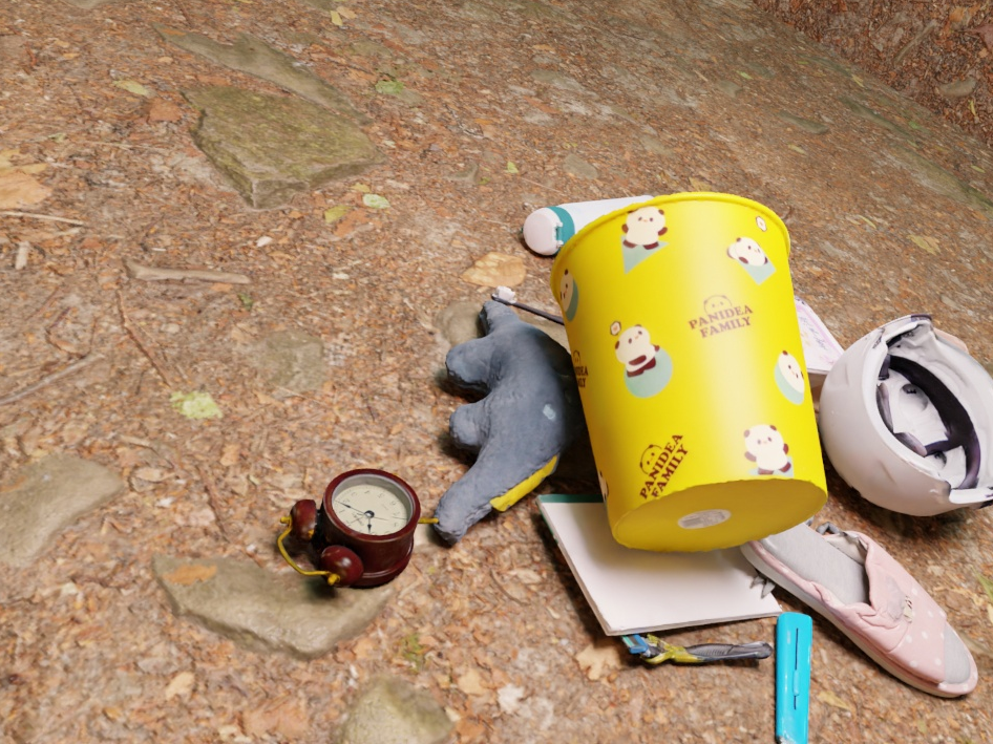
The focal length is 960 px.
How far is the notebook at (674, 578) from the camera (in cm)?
87.5
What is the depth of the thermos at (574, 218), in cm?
129.4
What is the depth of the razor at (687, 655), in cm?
81.0
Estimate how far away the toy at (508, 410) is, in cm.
93.3
